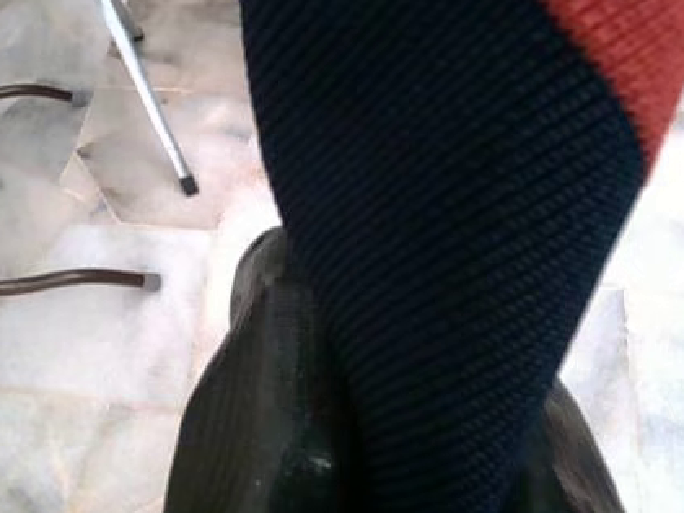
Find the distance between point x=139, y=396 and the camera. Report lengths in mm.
about 828 mm

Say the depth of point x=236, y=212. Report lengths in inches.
about 37.6 in

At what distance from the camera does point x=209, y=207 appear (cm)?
about 96.3 cm

